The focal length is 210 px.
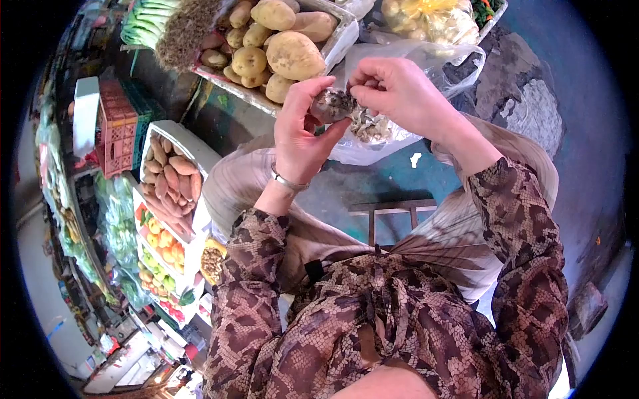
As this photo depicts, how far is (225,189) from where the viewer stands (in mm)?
306

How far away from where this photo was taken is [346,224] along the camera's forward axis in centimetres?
77.6

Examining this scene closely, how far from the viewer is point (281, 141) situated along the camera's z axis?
0.750ft

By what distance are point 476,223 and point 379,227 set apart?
0.487 m

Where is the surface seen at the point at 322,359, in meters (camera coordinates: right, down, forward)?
(-0.005, 0.164, 0.163)

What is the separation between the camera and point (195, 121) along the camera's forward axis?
0.855m

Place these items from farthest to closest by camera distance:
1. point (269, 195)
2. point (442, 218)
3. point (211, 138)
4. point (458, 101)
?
1. point (211, 138)
2. point (458, 101)
3. point (442, 218)
4. point (269, 195)

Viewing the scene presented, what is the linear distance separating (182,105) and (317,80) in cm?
97.8

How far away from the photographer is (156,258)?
823 millimetres

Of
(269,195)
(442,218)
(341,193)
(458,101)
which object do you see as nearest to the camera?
(269,195)

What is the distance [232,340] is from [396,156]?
2.187 ft

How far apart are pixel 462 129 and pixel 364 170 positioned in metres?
0.547

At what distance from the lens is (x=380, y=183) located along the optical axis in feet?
2.296

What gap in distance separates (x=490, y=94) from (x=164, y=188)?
1.184 meters

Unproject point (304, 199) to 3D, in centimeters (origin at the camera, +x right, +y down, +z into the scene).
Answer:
(-9.0, -0.3, 79.6)

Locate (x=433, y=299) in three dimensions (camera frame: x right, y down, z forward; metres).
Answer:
(0.122, 0.115, 0.193)

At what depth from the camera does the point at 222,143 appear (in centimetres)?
83.9

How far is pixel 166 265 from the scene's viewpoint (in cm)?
83.5

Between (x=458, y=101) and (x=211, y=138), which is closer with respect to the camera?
(x=458, y=101)

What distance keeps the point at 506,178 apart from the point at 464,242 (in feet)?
0.508

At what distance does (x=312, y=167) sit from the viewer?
0.246 metres

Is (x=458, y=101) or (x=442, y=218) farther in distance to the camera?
(x=458, y=101)

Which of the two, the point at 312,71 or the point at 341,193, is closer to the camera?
the point at 312,71
